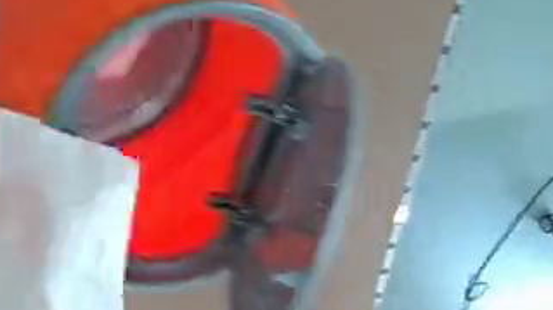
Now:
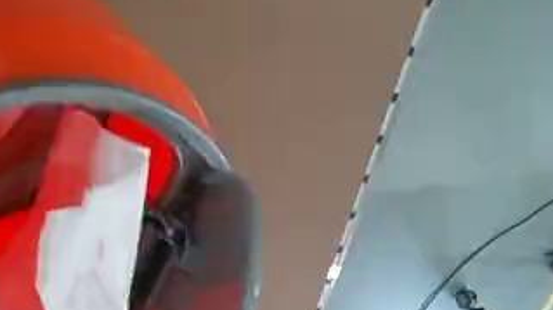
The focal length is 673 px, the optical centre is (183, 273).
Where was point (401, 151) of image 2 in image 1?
[471, 76]
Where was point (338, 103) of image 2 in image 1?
[405, 18]
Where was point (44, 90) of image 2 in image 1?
[191, 8]
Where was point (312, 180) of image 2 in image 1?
[386, 94]
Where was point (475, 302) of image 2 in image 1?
out of view
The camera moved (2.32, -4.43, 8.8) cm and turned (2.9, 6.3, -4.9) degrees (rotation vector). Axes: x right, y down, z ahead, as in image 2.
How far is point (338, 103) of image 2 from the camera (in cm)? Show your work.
Match in image 1: (405, 18)
Lens distortion: small
With the camera's turn undone = (405, 18) rotated by (-2.9, -6.3, 4.9) degrees = (341, 79)
Parallax in y = 79 − 103 = -24 px
Pixels from centre = 79 − 273 = -194 px
Depth = (focal length × move down − pixels from centre × move ahead) ÷ parallax = (673 × (-4.43) − (-194) × 8.8) ÷ (-24) = (-2981.39 − (-1707.2)) ÷ (-24) = -1274.19 ÷ (-24) = 53.1 cm
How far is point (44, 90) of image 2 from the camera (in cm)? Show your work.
Match in image 1: (191, 8)
Lens distortion: small
With the camera's turn undone = (191, 8) rotated by (-2.9, -6.3, 4.9) degrees = (138, 44)
Parallax in x = 138 − 44 = 94 px
Pixels from centre = 138 − 183 = -45 px
Depth = (focal length × move right − pixels from centre × move ahead) ÷ parallax = (673 × 2.32 − (-45) × 8.8) ÷ 94 = (1561.36 − (-396)) ÷ 94 = 1957.36 ÷ 94 = 20.8 cm
